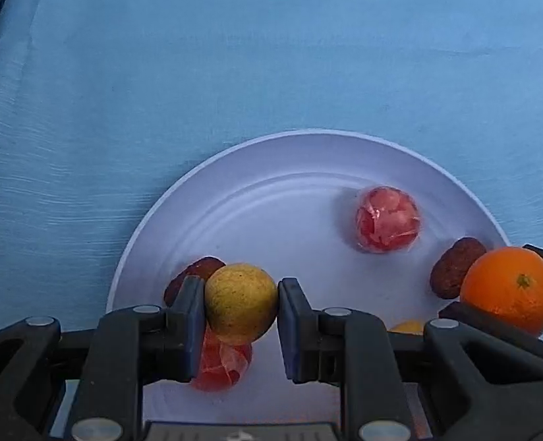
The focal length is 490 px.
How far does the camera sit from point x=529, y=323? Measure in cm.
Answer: 15.2cm.
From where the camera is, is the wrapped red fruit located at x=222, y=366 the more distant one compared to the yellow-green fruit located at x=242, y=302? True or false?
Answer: True.
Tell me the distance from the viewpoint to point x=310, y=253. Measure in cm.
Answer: 23.7cm.
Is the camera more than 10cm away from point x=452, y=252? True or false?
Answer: True.
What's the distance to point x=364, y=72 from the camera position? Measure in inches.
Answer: 11.6in.
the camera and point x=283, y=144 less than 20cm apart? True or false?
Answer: False.
